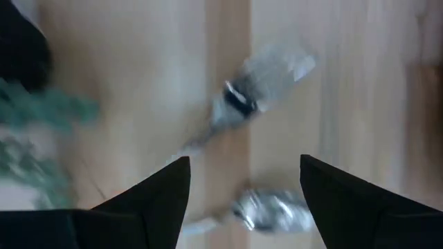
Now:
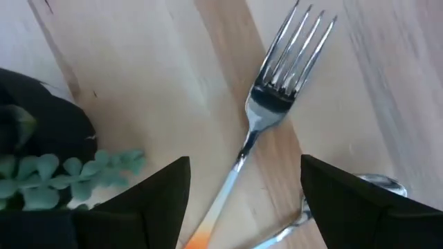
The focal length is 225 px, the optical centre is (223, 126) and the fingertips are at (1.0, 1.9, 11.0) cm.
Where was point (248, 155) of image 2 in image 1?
[203, 146]
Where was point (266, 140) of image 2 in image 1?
[221, 138]
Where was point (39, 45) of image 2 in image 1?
out of view
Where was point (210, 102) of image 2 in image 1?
[184, 83]
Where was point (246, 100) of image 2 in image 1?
[217, 94]
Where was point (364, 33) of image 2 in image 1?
[334, 76]
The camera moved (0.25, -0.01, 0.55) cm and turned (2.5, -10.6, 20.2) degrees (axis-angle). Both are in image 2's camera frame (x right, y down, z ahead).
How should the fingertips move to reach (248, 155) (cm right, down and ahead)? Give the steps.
In image 1: (203, 146)
Lens distortion: small
Corrected for the turn = (203, 146) rotated by (-2.5, 10.6, -20.2) degrees = (254, 154)
Disparity in x = 254 − 248 = 6 px, too small to triangulate
Estimated depth ≈ 14.0 cm
Right of the camera = (x − centre x) × depth ÷ focal length = (248 − 223) × 14.0 ÷ 225 = 1.6 cm
Down from the camera = (y − centre y) × depth ÷ focal length = (155 − 126) × 14.0 ÷ 225 = 1.8 cm
From the fingertips = (right, down, depth) − fingertips = (1.6, 1.8, 14.0) − (1.0, 1.9, 11.0) = (0.6, -0.1, 3.0) cm
Would the fingertips close on that exact spot? no
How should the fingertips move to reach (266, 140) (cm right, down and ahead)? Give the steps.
In image 1: (221, 138)
Lens distortion: small
Corrected for the turn = (221, 138) rotated by (-2.5, 10.6, -20.2) degrees = (268, 141)
Disparity in x = 268 − 266 = 2 px, too small to triangulate
Estimated depth ≈ 13.6 cm
Right of the camera = (x − centre x) × depth ÷ focal length = (266 − 223) × 13.6 ÷ 225 = 2.6 cm
Down from the camera = (y − centre y) × depth ÷ focal length = (140 − 126) × 13.6 ÷ 225 = 0.8 cm
From the fingertips = (right, down, depth) − fingertips = (2.6, 0.8, 13.6) − (1.0, 1.9, 11.0) = (1.6, -1.1, 2.6) cm
Would the fingertips close on that exact spot? no
